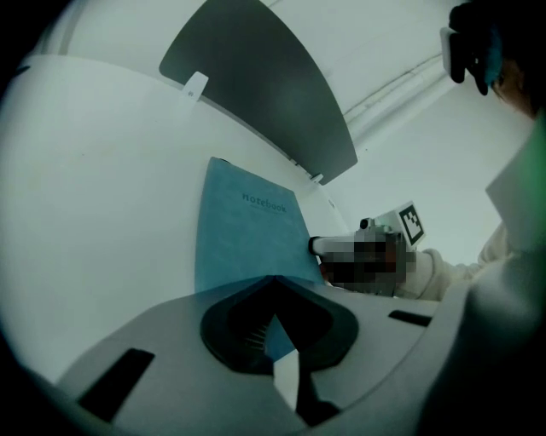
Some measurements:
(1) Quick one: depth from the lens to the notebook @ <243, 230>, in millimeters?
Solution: Somewhere near 135 millimeters.
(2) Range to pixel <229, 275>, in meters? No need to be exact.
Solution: 0.11 meters or so.
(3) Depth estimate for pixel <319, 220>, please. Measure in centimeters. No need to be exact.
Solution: 41 centimeters, roughly.
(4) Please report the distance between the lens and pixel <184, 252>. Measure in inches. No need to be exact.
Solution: Close to 4 inches.
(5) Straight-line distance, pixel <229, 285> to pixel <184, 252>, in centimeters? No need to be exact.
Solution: Somewhere around 5 centimeters.
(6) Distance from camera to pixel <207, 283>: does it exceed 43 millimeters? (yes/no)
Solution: Yes.
